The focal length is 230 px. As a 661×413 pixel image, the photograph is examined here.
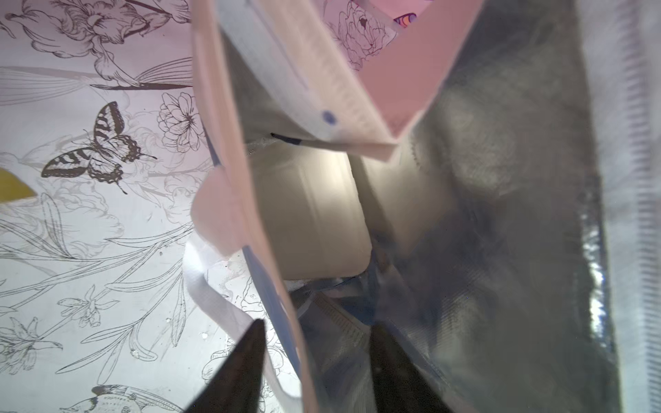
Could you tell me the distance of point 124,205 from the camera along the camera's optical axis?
9.73 inches

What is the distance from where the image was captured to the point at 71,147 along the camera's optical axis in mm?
229

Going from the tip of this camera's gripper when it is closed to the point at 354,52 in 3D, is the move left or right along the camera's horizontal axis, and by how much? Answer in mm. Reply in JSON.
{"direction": "right", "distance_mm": 57}

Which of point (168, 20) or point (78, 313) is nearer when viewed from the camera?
point (78, 313)

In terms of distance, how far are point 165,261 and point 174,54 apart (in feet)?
0.730

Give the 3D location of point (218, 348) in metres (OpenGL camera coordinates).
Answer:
(-0.123, -0.168, -0.285)

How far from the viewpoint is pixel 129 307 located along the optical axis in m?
0.249

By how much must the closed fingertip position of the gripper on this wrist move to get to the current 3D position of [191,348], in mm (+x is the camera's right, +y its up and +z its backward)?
(-150, -110, -177)

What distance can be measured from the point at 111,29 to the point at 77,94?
74 mm

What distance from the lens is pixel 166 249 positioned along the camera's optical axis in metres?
0.263

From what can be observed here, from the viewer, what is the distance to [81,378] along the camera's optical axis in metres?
0.232

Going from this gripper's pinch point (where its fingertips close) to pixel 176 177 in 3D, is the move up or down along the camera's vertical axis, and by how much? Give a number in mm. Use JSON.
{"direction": "up", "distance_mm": 78}

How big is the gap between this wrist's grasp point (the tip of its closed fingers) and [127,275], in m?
0.257

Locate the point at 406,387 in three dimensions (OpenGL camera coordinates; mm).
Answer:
(25, -49, -65)

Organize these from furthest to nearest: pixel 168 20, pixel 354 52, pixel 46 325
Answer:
pixel 354 52, pixel 168 20, pixel 46 325

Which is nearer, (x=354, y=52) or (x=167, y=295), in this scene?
(x=167, y=295)

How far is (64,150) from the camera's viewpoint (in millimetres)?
227

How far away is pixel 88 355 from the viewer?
23.5cm

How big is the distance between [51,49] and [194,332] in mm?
310

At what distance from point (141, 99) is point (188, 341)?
263mm

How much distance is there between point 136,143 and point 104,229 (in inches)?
3.57

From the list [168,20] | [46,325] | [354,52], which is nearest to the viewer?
[46,325]

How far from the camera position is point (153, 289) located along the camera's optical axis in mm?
258

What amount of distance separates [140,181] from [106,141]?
4.8cm

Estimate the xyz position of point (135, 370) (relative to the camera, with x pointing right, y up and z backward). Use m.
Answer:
(-0.199, -0.171, -0.251)

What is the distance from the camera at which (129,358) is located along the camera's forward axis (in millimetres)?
249

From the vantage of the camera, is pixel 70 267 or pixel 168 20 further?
pixel 168 20
